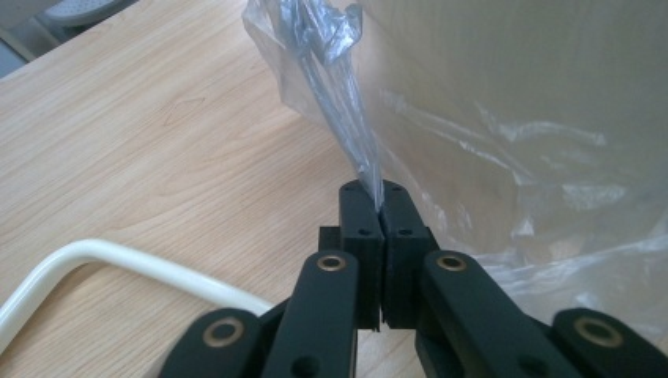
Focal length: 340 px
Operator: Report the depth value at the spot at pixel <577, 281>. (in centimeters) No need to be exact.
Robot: about 10 centimeters
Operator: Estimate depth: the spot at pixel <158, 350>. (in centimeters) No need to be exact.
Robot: about 15 centimeters
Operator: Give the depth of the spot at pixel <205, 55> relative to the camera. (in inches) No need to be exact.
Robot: about 10 inches
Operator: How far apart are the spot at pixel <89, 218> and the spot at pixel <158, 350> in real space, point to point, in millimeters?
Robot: about 96 millimeters
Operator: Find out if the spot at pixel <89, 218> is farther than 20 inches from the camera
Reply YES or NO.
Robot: NO
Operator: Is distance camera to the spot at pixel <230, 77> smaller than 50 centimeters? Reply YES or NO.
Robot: YES
